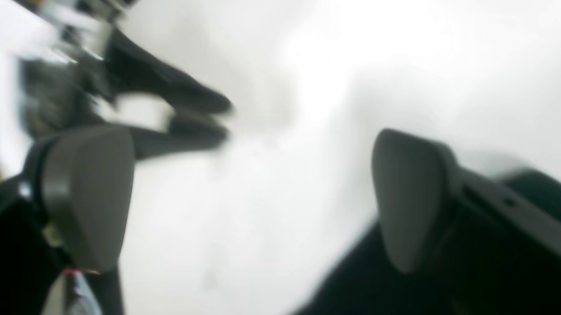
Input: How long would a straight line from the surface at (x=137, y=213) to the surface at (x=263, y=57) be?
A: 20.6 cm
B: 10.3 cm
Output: A
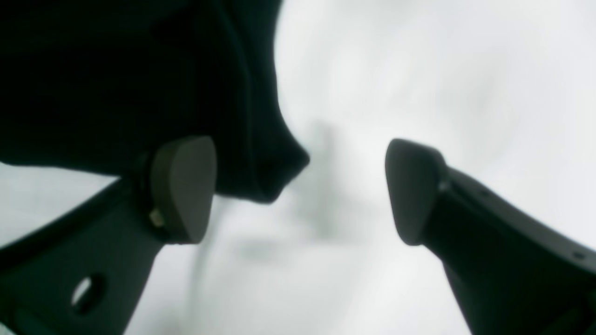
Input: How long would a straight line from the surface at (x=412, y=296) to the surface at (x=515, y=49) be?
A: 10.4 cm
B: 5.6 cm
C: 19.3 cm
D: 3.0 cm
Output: C
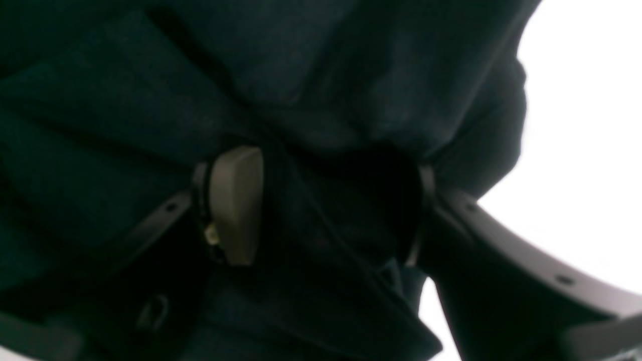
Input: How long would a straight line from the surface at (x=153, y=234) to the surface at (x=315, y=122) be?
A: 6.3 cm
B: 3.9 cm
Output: A
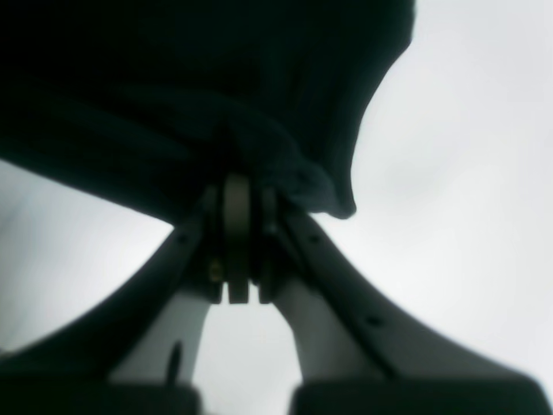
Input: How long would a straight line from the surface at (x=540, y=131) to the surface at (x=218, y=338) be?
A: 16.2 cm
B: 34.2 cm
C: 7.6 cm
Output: B
